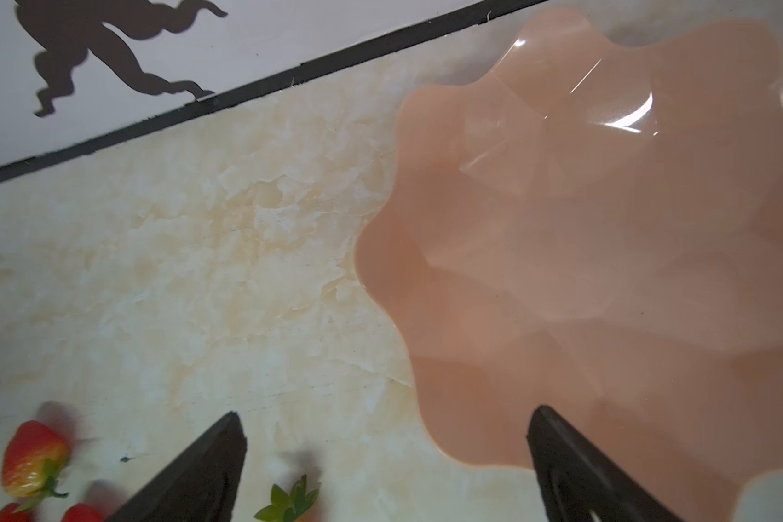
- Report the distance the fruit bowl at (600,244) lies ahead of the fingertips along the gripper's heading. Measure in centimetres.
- 13.6cm
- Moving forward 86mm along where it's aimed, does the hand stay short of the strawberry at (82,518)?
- Nope
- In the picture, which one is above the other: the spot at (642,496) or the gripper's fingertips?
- The gripper's fingertips
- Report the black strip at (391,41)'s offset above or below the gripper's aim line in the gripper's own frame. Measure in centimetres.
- Up by 12.8cm
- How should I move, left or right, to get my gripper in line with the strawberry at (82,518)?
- Left
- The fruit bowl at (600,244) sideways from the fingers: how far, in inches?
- Right by 5.8in
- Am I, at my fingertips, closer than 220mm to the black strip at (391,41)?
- Nope
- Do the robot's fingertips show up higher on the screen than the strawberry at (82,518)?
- Yep
